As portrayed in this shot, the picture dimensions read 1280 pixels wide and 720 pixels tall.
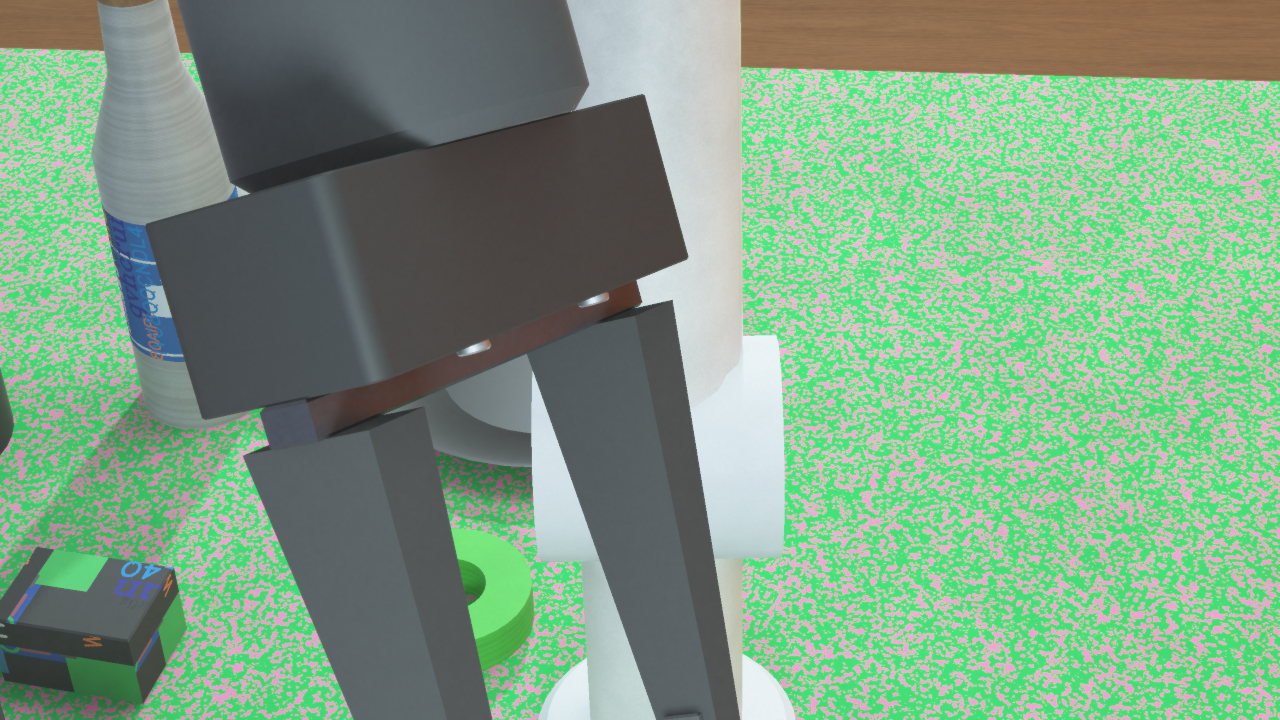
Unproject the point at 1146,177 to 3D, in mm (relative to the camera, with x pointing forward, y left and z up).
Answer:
(1152, -276, 99)

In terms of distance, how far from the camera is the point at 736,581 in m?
0.74

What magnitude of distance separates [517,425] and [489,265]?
2.267 ft

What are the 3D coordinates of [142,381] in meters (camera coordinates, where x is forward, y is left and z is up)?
(0.997, 0.235, -0.010)

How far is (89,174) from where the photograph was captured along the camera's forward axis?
1183 millimetres

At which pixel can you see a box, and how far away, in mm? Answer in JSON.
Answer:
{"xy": [90, 624], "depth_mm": 842}

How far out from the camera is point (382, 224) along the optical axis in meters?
0.28

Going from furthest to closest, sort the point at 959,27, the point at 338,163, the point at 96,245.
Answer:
1. the point at 959,27
2. the point at 96,245
3. the point at 338,163

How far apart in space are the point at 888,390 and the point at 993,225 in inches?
6.13

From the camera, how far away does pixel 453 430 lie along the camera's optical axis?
97.3cm

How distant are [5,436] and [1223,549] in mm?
556

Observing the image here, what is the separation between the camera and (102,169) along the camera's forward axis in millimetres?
922

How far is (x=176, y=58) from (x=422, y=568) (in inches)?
26.17

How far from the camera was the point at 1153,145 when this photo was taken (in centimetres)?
117.8

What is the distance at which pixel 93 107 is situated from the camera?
1243 mm

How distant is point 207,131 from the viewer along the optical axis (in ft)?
3.03

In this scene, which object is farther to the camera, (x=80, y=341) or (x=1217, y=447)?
(x=80, y=341)

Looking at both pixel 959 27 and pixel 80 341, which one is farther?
pixel 959 27
